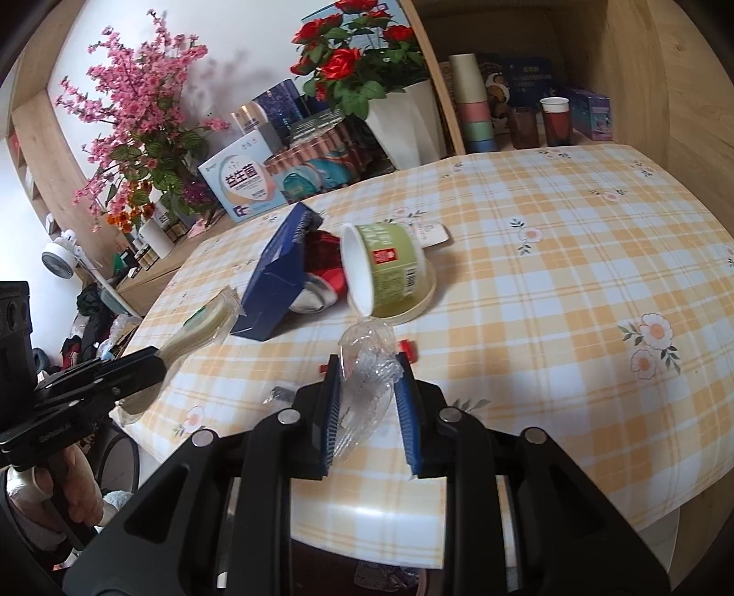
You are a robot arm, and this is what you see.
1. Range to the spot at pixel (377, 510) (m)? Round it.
Somewhere near 0.15 metres.
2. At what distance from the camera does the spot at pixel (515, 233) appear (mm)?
I'd say 291 millimetres.
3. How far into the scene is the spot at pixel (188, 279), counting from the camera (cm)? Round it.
59 centimetres from the camera.
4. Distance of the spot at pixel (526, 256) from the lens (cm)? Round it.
The camera is 26 centimetres from the spot at pixel (526, 256).
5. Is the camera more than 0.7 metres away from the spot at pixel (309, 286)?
no
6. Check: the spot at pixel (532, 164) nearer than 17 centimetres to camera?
no
